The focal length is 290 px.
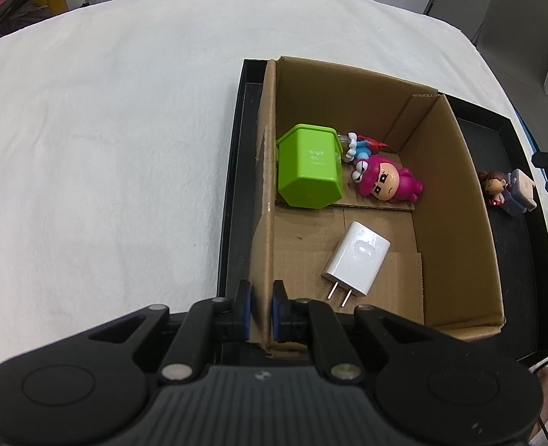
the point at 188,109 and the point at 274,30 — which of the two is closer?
the point at 188,109

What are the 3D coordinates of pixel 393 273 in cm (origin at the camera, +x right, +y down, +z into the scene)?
(10.3, 4.3, 23.4)

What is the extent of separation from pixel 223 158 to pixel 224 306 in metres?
0.20

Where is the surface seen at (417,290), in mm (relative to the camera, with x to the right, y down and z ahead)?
(128, 59, 231)

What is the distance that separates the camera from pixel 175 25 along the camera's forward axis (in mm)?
370

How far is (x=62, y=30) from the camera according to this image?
36.5cm

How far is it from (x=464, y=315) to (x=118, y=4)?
714 mm

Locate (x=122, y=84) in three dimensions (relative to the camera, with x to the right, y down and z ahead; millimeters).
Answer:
(-197, -181, 313)

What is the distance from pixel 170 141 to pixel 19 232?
7.98 inches

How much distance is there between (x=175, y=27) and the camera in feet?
1.21

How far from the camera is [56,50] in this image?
0.34 metres

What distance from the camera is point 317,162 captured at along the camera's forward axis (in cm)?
20.9

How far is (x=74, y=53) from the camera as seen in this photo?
1.106 feet

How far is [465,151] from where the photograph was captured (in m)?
0.19

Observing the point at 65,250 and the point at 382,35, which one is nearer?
the point at 65,250

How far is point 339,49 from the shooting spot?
1.233ft

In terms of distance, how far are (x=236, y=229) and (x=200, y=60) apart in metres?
0.25

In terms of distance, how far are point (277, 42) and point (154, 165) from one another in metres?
0.26

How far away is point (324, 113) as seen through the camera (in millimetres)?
246

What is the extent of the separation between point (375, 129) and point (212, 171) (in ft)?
0.53

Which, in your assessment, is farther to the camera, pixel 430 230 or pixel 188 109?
pixel 188 109

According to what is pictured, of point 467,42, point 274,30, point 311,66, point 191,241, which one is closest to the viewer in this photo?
point 311,66

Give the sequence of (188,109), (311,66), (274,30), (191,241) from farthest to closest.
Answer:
(274,30) → (188,109) → (191,241) → (311,66)
